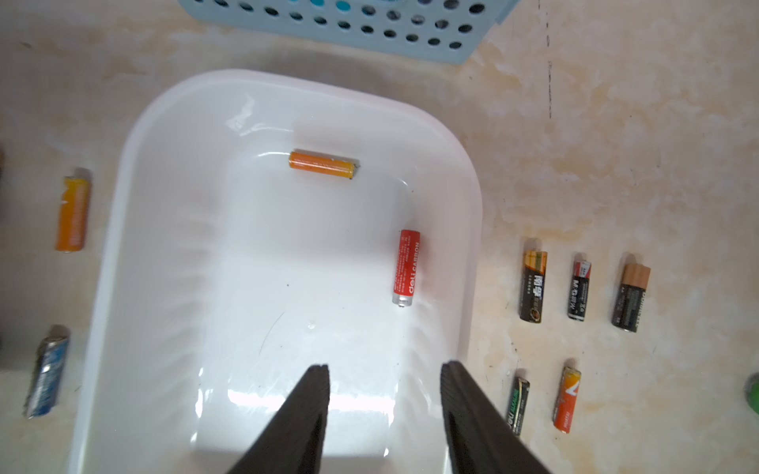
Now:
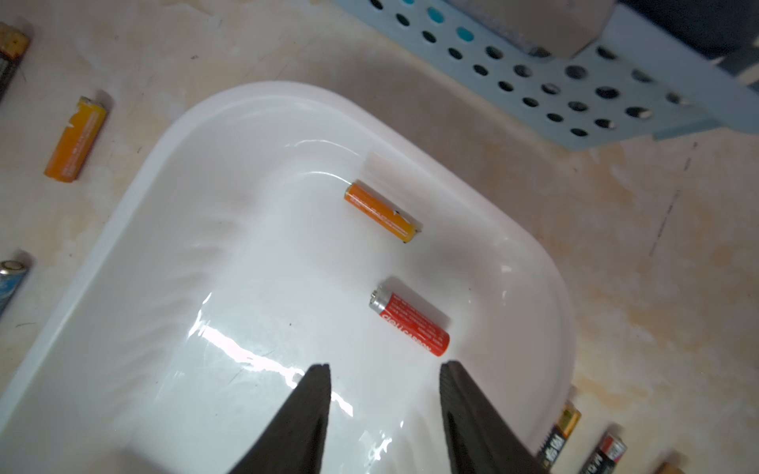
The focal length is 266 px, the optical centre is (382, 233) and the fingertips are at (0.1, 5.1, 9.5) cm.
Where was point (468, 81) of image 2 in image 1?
[363, 42]
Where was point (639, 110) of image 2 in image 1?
[478, 7]
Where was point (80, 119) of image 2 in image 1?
[70, 193]
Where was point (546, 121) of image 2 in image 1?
[430, 48]
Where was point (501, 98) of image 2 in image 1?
[391, 44]
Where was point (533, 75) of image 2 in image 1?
[402, 14]
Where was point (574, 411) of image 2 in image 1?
[541, 252]
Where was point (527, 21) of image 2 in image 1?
out of view
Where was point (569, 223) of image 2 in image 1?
[481, 118]
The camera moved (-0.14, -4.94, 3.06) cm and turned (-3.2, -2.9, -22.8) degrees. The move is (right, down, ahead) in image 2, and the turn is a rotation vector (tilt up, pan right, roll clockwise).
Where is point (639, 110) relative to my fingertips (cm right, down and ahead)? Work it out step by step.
Match in image 1: (478, 7)
Lens distortion: small, but non-square pixels can throw off triangulation
Depth ~ 10.8 cm
Right of the camera ~ 10.5 cm
Down from the camera ~ -4.7 cm
Offset = (right, down, depth) - fingertips = (10.5, -4.7, 10.8) - (0.1, 5.1, 9.5) = (10.4, -9.8, 1.3) cm
Is that point where the fingertips would close? no
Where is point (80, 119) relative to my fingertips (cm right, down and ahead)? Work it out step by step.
Match in image 1: (70, 193)
Lens distortion: small
Corrected for the turn = (70, 193) rotated by (3.2, 2.9, 22.8) degrees = (134, 68)
Parallax in x = 134 - 80 = 54 px
Pixels from centre = 134 - 382 = -248 px
Depth = (focal length * move right - pixels from centre * move ahead) / parallax = (266 * (-0.14) - (-248) * 3.06) / 54 = (-37.24 - (-758.88)) / 54 = 721.64 / 54 = 13.4 cm
Right of the camera ~ -15.3 cm
Down from the camera ~ -5.4 cm
Offset = (right, down, depth) - fingertips = (-15.3, -5.4, 13.4) - (0.1, 5.1, 9.5) = (-15.4, -10.5, 3.9) cm
Is that point where the fingertips would close? no
